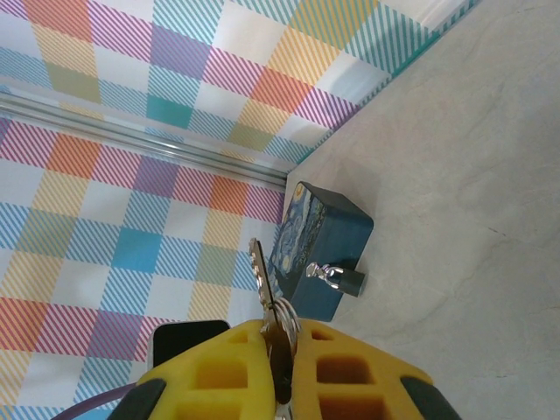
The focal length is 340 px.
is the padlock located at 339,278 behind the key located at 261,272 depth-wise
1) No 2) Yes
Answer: 2) Yes
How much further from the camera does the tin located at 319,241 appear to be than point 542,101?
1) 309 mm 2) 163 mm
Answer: 2) 163 mm
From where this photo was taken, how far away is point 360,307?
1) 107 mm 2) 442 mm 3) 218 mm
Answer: 2) 442 mm
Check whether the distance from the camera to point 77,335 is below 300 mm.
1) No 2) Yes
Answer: 1) No
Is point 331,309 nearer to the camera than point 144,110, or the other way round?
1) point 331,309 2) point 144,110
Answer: 1) point 331,309
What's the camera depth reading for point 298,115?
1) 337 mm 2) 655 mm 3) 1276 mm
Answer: 2) 655 mm
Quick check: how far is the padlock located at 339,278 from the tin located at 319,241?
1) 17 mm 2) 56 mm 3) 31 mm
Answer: 2) 56 mm
